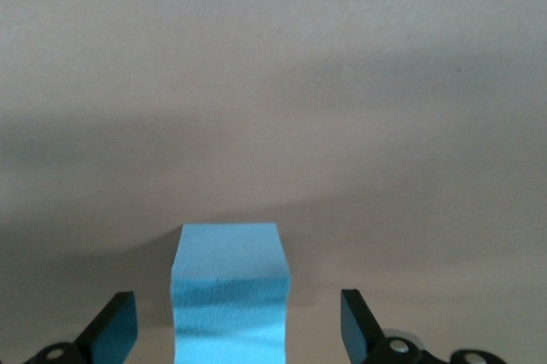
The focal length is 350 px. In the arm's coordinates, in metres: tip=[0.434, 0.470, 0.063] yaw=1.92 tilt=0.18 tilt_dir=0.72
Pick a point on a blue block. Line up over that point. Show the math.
Blue block: pixel (230, 307)
Where the gripper would land: (238, 292)
Error right in the image ≈ -0.004 m
Error up in the image ≈ -0.008 m
Image right, in the arm's axes = (cos(yaw), sin(yaw)) = (cos(1.92), sin(1.92)) = (-0.342, 0.940)
Image up, in the arm's axes = (-sin(yaw), cos(yaw)) = (-0.940, -0.342)
Move = error right * image right + error up * image up = -0.004 * (-0.342, 0.940) + (-0.008) * (-0.940, -0.342) = (0.009, -0.001) m
Goal = tip + move = (0.434, 0.470) + (0.009, -0.001) = (0.443, 0.469) m
Length of the move = sqrt(0.009^2 + (-0.001)^2) = 0.009 m
Lined up to begin with (within 0.02 m)? 0.009 < 0.02, so yes
